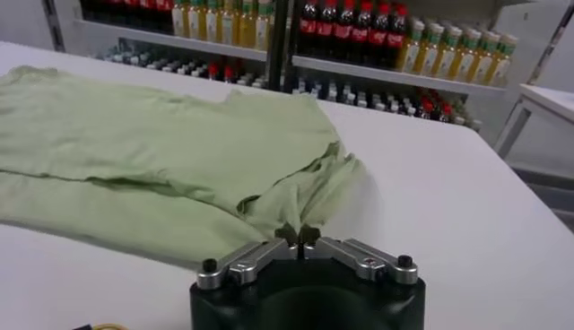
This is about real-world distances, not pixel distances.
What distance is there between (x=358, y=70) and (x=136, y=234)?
1142 mm

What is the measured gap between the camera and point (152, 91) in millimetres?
506

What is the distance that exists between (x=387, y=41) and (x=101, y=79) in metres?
1.041

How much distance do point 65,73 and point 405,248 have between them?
0.621 meters

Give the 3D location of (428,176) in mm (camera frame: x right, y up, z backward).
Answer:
(189, -10, -406)

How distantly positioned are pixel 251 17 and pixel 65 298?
4.085ft

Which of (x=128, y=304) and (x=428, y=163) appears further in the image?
(x=428, y=163)

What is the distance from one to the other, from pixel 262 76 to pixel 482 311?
1.367m

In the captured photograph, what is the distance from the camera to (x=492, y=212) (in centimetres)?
35.7

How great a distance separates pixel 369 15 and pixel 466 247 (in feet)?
3.641

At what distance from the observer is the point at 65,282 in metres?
0.212

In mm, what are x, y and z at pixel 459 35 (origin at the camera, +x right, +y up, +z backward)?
(651, 513, -1136)

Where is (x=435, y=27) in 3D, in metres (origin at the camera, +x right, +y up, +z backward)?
(0.562, 0.548, -1.144)

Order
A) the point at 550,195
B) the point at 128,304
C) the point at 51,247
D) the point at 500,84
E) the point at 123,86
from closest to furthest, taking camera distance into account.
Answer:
the point at 128,304
the point at 51,247
the point at 123,86
the point at 500,84
the point at 550,195

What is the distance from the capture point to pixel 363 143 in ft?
1.528

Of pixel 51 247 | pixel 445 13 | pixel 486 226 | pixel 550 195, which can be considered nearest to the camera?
pixel 51 247

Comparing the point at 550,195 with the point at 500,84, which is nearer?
the point at 500,84

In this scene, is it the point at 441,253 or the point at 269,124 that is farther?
the point at 269,124

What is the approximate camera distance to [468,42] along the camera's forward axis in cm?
114.2

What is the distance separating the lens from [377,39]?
1.186 metres

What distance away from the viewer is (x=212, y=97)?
0.537 metres

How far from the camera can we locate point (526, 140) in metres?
1.936

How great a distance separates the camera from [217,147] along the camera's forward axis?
15.29 inches
